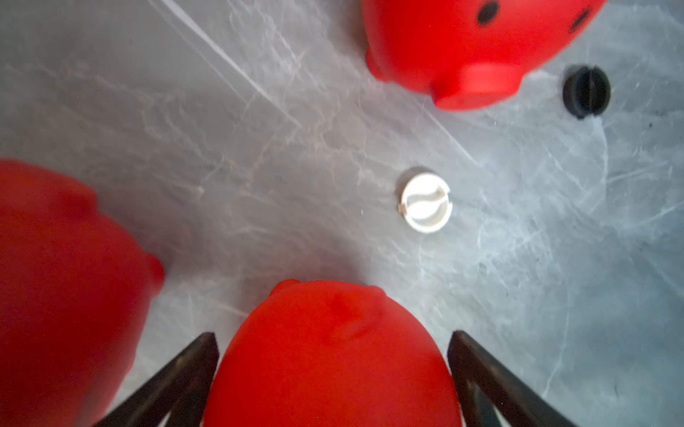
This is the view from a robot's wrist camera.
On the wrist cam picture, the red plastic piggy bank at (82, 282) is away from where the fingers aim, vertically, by 0.032 meters up.
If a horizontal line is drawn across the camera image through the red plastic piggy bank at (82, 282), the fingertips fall below it.
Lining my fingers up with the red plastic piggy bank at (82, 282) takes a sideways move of 0.084 meters left.
